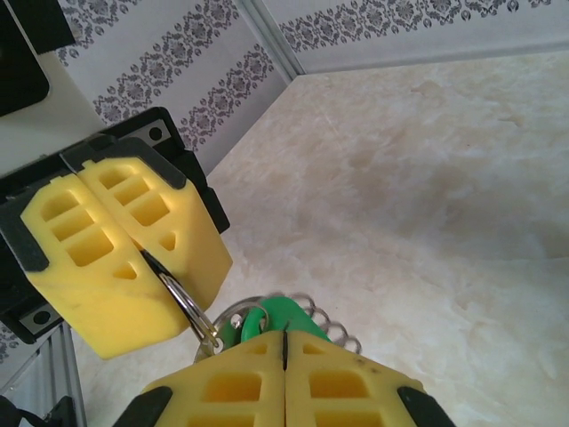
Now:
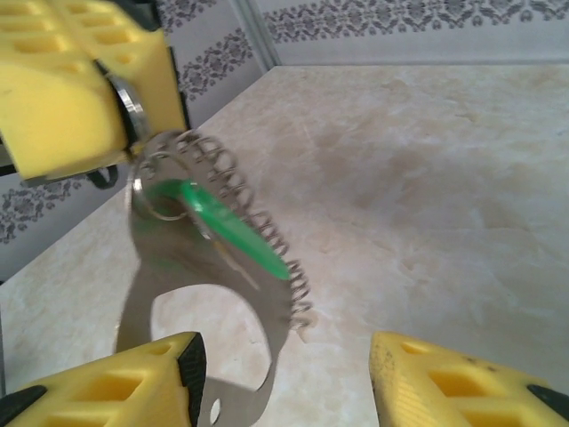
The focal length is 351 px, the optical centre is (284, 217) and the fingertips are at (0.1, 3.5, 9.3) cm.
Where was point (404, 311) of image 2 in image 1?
[462, 359]
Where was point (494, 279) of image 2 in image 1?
[564, 321]
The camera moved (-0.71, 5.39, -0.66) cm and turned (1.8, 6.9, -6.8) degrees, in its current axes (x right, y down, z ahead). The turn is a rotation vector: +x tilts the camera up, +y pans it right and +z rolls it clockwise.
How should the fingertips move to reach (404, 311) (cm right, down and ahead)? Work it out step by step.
Match in image 1: (462, 359)
Lens distortion: small
With the camera's turn undone = (462, 359) rotated by (-1.8, -6.9, 6.8) degrees = (396, 382)
Parallax in y = 382 − 311 = 71 px
Pixels from centre = 382 − 217 = 165 px
Depth = (focal length × move down − pixels from centre × move ahead) / parallax = (351 × 5.39 − 165 × (-0.66)) / 71 = (1891.89 − (-108.9)) / 71 = 2000.79 / 71 = 28.2 cm
Right of the camera = (x − centre x) × depth / focal length = (404 − 284) × 28.2 / 351 = 9.6 cm
Down from the camera = (y − centre y) × depth / focal length = (311 − 217) × 28.2 / 351 = 7.6 cm
Offset = (right, down, depth) − fingertips = (9.6, 7.6, 28.2) − (0.1, 3.5, 9.3) = (9.5, 4.1, 18.9) cm
If I closed now, would that point be between the fingertips? no
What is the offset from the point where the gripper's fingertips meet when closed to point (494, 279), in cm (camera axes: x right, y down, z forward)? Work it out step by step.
Match in image 1: (564, 321)
Lens distortion: small
With the camera's turn undone = (564, 321) rotated by (-1.8, -6.9, 6.8) degrees = (490, 352)
Parallax in y = 352 − 279 = 73 px
Pixels from centre = 352 − 217 = 135 px
Depth = (focal length × move down − pixels from centre × move ahead) / parallax = (351 × 5.39 − 135 × (-0.66)) / 73 = (1891.89 − (-89.1)) / 73 = 1980.99 / 73 = 27.1 cm
Right of the camera ≈ 16.4 cm
Down from the camera ≈ 4.9 cm
Offset = (right, down, depth) − fingertips = (16.4, 4.9, 27.1) − (0.1, 3.5, 9.3) = (16.3, 1.4, 17.8) cm
If I closed now, would that point be between the fingertips? no
